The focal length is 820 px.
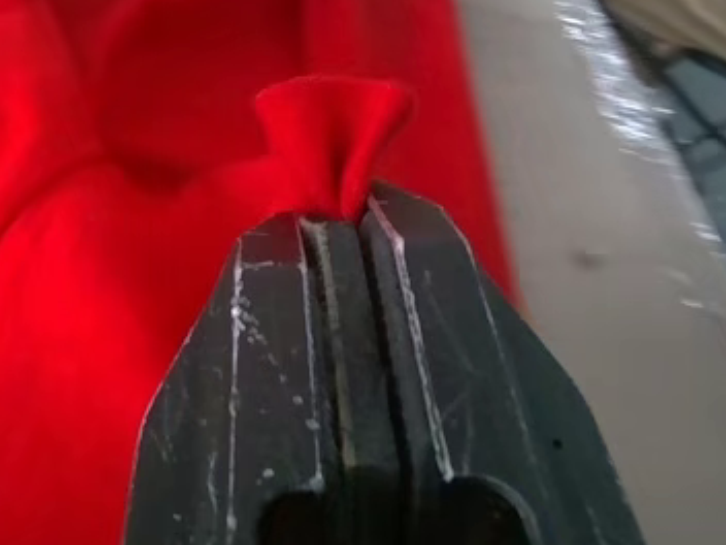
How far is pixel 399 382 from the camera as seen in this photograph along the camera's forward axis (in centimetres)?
6.5

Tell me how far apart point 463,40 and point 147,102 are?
156 mm

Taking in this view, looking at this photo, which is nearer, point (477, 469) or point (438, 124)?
point (477, 469)

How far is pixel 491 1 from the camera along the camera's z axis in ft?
1.160

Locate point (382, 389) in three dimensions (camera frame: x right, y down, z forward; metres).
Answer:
(0.001, 0.009, 0.066)

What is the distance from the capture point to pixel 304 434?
0.060 meters

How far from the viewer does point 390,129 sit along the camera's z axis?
0.309 feet

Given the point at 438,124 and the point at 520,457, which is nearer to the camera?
the point at 520,457

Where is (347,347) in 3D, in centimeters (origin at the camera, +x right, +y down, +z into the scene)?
(-0.1, 0.6, 6.8)

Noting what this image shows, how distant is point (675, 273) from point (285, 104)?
7.11 inches

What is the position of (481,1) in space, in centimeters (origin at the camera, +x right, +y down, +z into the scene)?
(5.1, -11.8, 35.1)

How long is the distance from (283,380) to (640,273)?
19.5cm

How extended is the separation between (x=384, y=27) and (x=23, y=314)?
173 mm

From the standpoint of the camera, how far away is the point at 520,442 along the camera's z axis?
0.203 feet

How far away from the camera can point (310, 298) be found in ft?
0.230

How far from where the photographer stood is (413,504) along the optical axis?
6.1cm

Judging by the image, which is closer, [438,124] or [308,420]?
[308,420]

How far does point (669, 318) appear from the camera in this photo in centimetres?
22.8

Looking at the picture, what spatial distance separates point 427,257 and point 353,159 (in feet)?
0.064

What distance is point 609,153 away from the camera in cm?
28.5
